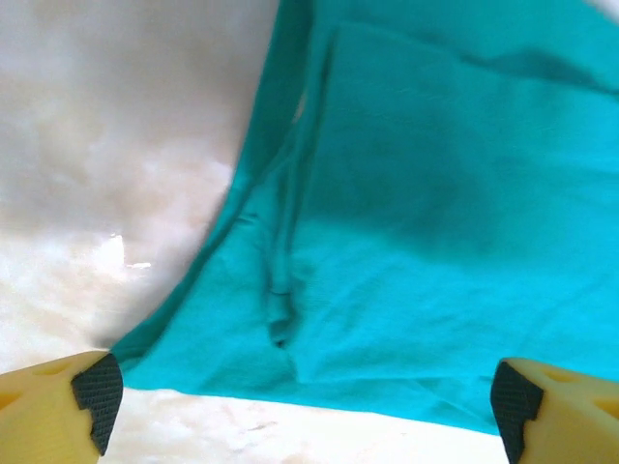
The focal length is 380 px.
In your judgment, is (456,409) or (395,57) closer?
(395,57)

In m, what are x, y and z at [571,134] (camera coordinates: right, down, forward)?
(0.089, -0.033, 0.125)

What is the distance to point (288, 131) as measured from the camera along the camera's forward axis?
0.382 feet

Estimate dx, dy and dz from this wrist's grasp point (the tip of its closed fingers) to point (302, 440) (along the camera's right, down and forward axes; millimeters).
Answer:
(-1, 57, 75)

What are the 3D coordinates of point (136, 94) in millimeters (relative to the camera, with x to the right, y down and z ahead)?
(-48, -40, 108)

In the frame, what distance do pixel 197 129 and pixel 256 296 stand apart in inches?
2.33

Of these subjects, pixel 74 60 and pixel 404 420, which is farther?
pixel 404 420

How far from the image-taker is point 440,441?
0.183 m

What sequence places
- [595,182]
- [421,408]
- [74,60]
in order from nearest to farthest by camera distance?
1. [74,60]
2. [595,182]
3. [421,408]

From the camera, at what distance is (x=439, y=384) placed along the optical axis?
0.527 ft

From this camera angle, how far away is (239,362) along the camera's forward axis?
5.72 inches

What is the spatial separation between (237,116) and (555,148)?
0.346ft

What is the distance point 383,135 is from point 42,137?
101mm

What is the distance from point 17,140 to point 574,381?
15.2cm

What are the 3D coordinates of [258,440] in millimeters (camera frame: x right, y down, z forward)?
(-19, 90, 165)

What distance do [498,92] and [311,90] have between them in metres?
0.059

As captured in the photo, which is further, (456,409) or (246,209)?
(456,409)

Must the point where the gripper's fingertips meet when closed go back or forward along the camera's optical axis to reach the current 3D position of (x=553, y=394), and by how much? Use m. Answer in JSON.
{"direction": "back", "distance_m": 0.021}

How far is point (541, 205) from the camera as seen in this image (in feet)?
0.424

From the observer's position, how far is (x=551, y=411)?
0.074m

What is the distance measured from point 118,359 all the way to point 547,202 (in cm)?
15.9

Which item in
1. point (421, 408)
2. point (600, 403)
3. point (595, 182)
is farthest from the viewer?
point (421, 408)

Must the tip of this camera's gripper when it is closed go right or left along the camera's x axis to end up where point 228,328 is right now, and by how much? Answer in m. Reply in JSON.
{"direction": "left", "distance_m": 0.028}

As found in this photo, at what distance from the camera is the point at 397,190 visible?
0.120m

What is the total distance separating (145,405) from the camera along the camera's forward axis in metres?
0.150

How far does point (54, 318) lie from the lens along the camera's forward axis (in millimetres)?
130

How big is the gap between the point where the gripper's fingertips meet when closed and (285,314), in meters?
0.039
